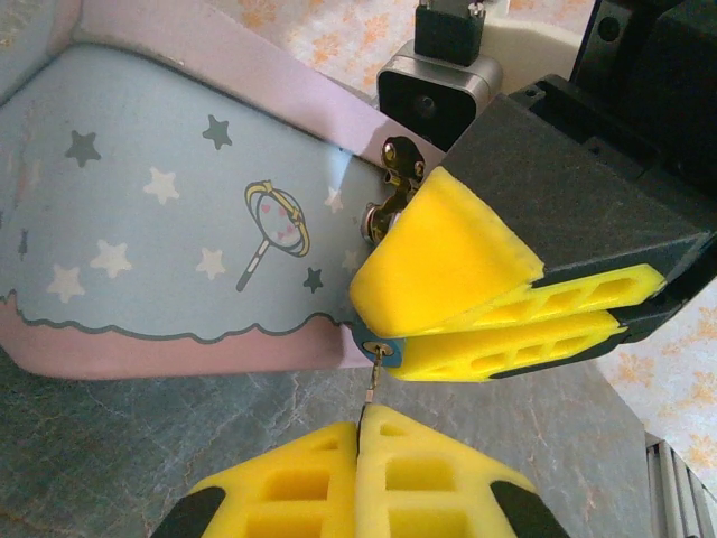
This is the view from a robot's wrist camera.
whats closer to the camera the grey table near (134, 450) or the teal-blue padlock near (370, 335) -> the teal-blue padlock
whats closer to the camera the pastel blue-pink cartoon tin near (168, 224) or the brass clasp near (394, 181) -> the pastel blue-pink cartoon tin
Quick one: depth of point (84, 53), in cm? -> 7.1 centimetres
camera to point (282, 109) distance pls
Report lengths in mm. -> 98 millimetres
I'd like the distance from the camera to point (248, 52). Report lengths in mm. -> 88 millimetres
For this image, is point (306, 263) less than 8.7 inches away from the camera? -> yep
